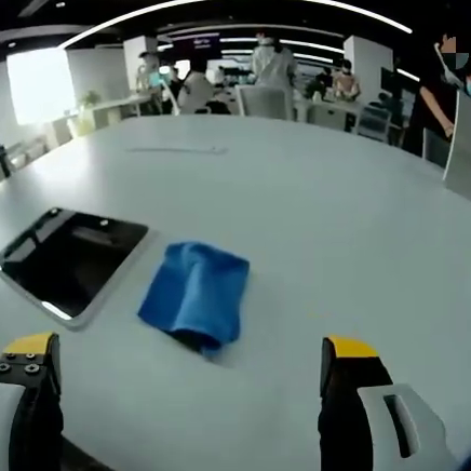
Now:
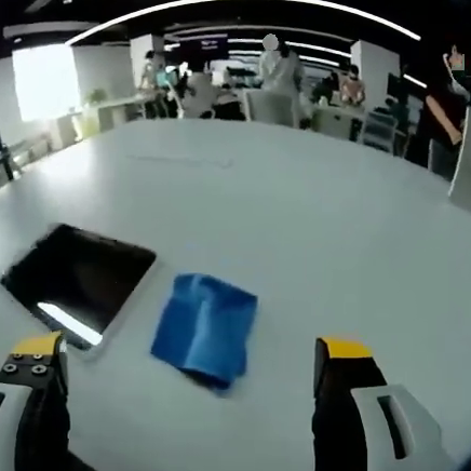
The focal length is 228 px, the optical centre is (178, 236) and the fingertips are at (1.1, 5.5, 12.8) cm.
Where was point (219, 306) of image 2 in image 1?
[210, 271]
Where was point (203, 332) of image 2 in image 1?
[194, 293]
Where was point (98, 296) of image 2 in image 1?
[89, 269]
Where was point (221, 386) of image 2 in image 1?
[212, 346]
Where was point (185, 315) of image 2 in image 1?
[175, 281]
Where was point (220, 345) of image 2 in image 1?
[212, 307]
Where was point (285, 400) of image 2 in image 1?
[284, 366]
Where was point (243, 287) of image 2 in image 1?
[234, 253]
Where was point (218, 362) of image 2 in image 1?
[209, 323]
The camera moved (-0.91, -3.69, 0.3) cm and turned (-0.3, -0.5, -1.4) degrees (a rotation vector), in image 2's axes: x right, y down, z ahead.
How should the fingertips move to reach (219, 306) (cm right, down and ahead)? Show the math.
In image 1: (210, 271)
Lens distortion: too large to triangulate
Estimated depth ≈ 21.1 cm
Right of the camera ≈ 3.9 cm
Down from the camera ≈ 6.8 cm
Offset = (right, down, depth) - fingertips = (3.9, 6.8, 21.1) - (1.1, 5.5, 12.8) = (2.8, 1.3, 8.3) cm
Is that point where the fingertips would close? no
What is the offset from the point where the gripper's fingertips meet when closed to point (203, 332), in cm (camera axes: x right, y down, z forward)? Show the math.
In image 1: (194, 293)
Lens distortion: too large to triangulate
Estimated depth ≈ 18.6 cm
Right of the camera ≈ 2.2 cm
Down from the camera ≈ 8.3 cm
Offset = (right, down, depth) - fingertips = (2.2, 8.3, 18.6) - (1.1, 5.5, 12.8) = (1.1, 2.8, 5.8) cm
Is that point where the fingertips would close? no
